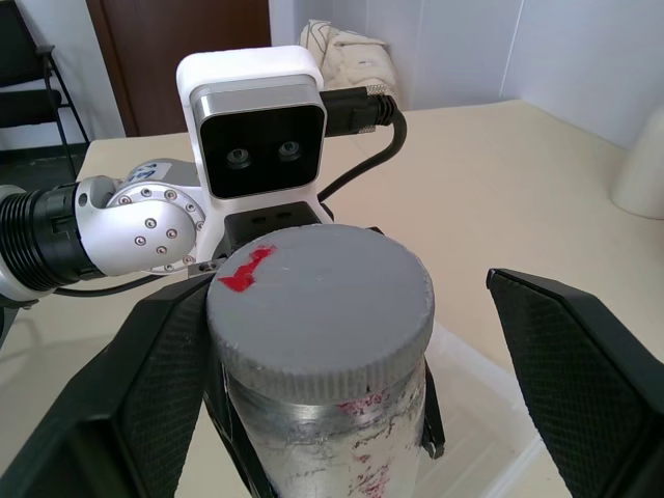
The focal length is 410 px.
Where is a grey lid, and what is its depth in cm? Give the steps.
Position in the image: (328, 324)
Edge pixels: (208, 314), (433, 314)
Size in pixels = 433 - 208 = 225 px
Actual size ~ 4.4 cm
Distance from the camera = focal length * actual size / size in pixels = 410 * 4.4 / 225 = 8.0 cm
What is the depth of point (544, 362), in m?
0.079
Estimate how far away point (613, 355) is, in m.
0.063
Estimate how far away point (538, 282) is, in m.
0.085
